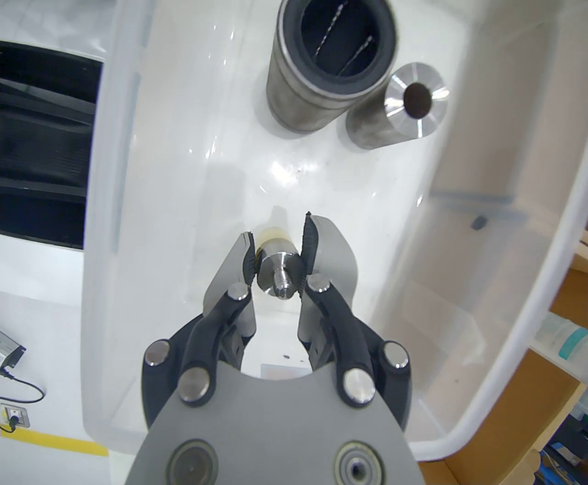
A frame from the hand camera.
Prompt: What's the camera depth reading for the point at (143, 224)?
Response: The depth is 0.154 m.

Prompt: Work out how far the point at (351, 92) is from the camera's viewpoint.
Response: It's about 0.089 m away.

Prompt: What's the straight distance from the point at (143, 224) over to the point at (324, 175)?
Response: Estimated: 0.136 m.

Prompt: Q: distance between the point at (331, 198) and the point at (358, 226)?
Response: That's roughly 0.033 m.

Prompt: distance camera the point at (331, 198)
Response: I'd estimate 0.172 m.

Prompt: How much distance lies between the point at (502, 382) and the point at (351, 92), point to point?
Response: It's about 0.164 m.

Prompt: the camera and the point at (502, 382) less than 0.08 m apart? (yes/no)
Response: No

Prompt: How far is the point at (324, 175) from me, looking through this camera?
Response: About 0.166 m.

